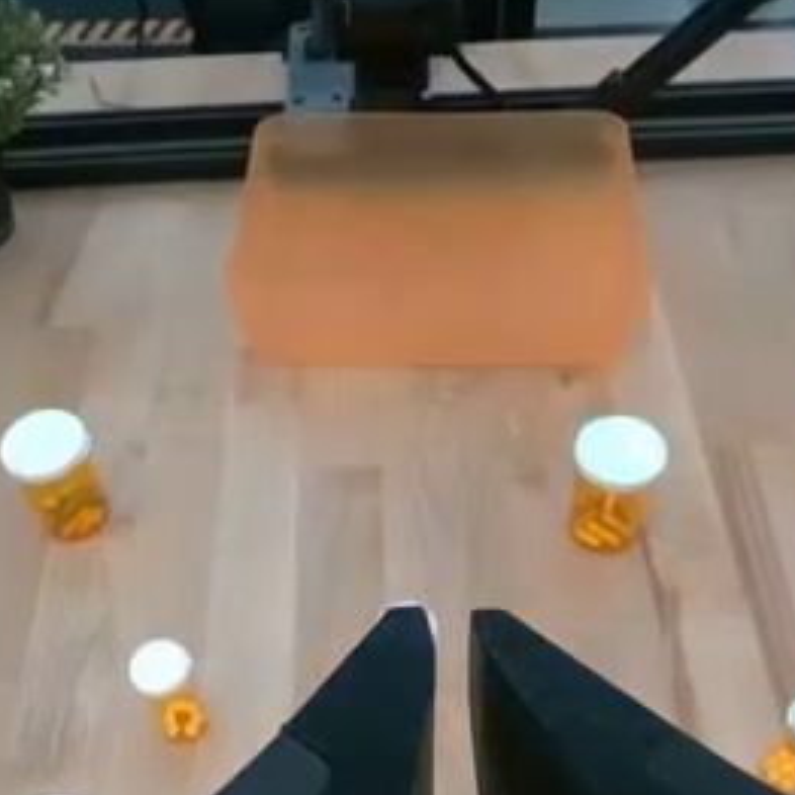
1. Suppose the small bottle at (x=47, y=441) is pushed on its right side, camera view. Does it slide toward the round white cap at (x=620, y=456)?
No
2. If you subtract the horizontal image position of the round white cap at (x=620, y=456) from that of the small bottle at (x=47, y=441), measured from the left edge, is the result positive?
No
